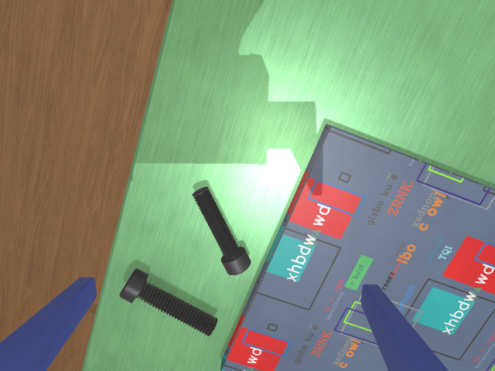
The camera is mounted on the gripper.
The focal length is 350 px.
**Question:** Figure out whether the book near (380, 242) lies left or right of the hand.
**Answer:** Right.

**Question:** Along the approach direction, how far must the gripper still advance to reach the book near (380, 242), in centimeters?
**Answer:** 7.1 cm.

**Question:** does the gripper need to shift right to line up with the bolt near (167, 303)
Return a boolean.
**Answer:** False

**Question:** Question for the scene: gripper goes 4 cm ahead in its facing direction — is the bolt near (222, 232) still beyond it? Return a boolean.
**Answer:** True

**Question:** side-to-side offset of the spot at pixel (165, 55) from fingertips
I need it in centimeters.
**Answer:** 3.7 cm left.

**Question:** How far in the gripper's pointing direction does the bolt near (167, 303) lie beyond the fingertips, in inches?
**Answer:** 2.7 in.

